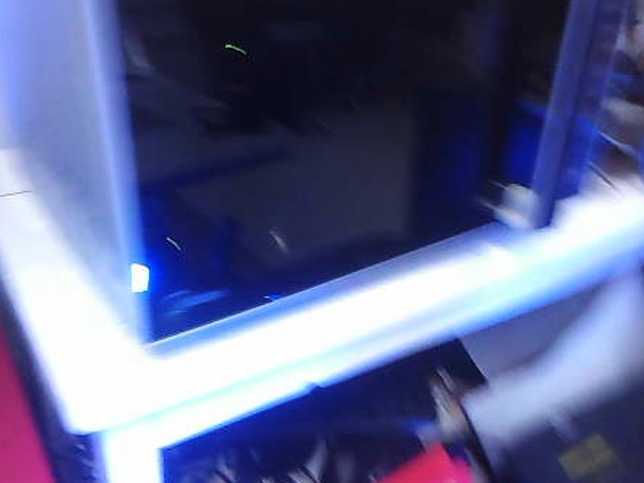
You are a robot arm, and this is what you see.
Q1. Tell me: the surface at column 188, row 28 or the surface at column 366, row 317, which is nearer the camera?
a: the surface at column 188, row 28
b: the surface at column 366, row 317
A1. a: the surface at column 188, row 28

Q2. How far does the camera sit from the surface at column 605, row 284?
a: 0.772 m
b: 1.191 m
A2. a: 0.772 m

Q3. What distance separates the surface at column 238, row 90 from the surface at column 366, row 317?
a: 0.116 m
b: 0.224 m
c: 0.435 m
d: 0.060 m
A3. b: 0.224 m

Q4. I'm trying to figure out if the surface at column 369, row 123 or the surface at column 466, row 265 is closer to the camera. Which?
a: the surface at column 466, row 265
b: the surface at column 369, row 123
A4. b: the surface at column 369, row 123

Q5. So how far away from us is the surface at column 238, row 90 in this picture?
a: 0.377 m
b: 0.587 m
c: 0.914 m
A5. a: 0.377 m

Q6. Measure how far the surface at column 369, row 123 and the surface at column 466, row 265 are from each other.
a: 0.184 m
b: 0.388 m
c: 0.087 m
d: 0.820 m
A6. a: 0.184 m

